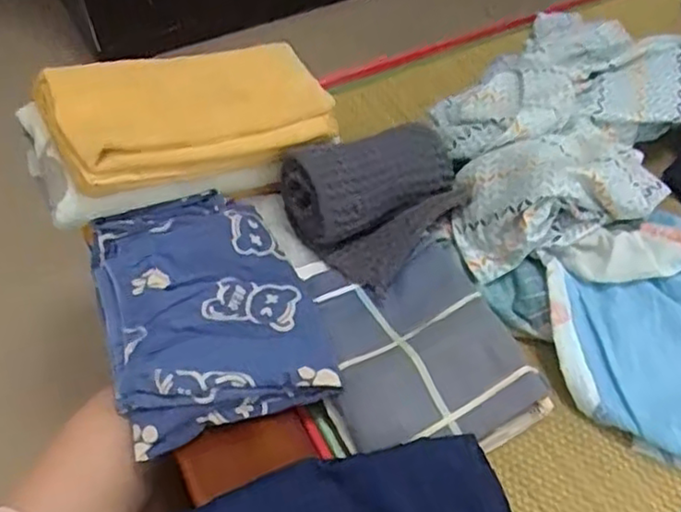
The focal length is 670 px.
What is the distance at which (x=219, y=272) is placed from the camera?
71.5 centimetres

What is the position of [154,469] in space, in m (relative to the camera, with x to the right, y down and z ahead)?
(-0.183, 0.210, 0.662)

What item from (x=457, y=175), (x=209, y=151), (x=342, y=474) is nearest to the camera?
(x=342, y=474)

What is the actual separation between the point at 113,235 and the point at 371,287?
0.282 m

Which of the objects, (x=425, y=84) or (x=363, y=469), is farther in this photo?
(x=425, y=84)

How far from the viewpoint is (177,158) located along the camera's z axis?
0.706 meters

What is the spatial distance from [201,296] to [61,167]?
0.192 m

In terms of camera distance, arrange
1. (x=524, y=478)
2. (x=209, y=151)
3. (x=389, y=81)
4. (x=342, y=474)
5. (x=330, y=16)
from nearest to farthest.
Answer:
1. (x=342, y=474)
2. (x=524, y=478)
3. (x=209, y=151)
4. (x=389, y=81)
5. (x=330, y=16)

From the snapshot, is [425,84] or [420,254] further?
[425,84]

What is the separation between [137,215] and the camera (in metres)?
0.738

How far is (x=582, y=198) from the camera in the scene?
697mm

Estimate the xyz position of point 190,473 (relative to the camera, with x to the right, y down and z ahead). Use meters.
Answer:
(-0.148, 0.215, 0.664)

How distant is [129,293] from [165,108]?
0.667ft

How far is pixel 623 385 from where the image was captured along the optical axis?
0.665 meters

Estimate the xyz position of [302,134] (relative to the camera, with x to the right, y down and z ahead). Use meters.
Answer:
(-0.046, -0.145, 0.802)

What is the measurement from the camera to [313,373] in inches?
24.82

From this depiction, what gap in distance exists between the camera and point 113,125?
700mm

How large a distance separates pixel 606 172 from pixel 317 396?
389 mm

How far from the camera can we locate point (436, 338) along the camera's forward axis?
0.700 metres

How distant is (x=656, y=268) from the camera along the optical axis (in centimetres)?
72.2

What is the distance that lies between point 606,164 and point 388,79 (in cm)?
40.8

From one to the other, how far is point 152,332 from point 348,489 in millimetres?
243

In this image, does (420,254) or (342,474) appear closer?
(342,474)
